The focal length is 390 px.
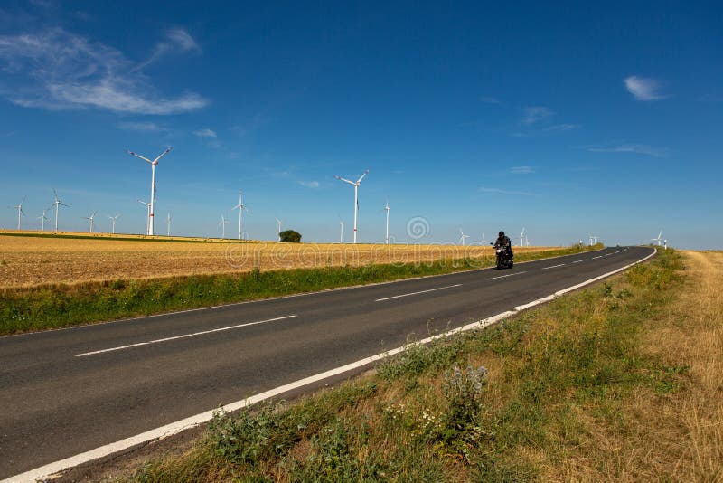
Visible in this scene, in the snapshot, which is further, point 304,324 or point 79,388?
point 304,324

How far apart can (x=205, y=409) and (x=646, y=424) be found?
476 cm

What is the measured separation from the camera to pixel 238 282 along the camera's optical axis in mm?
15594

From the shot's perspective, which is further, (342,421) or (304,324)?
(304,324)

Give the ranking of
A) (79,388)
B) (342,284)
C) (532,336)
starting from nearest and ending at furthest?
(79,388) < (532,336) < (342,284)

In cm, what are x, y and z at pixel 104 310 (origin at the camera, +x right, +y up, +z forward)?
(-756, -203, 1134)

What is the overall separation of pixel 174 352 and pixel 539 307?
9.06 m

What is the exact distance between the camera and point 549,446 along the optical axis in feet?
11.2

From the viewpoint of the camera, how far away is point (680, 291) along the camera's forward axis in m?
11.8

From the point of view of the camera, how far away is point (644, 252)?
44344 mm

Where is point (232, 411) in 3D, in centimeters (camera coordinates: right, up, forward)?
(-150, -198, 450)

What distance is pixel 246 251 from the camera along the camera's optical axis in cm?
4512

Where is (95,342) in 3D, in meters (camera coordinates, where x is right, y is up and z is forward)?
(-5.44, -2.06, 7.88)

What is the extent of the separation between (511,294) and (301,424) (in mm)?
11719

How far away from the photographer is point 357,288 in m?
17.0

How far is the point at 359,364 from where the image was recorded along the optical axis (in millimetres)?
6293

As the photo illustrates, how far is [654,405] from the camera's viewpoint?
13.7 feet

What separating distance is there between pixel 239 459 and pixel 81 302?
11.1 metres

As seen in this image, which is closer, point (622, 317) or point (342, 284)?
point (622, 317)

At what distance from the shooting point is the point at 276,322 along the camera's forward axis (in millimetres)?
9617

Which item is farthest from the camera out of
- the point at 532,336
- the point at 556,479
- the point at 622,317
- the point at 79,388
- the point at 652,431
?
the point at 622,317

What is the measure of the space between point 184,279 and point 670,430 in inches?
598

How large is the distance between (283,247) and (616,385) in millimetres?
54072
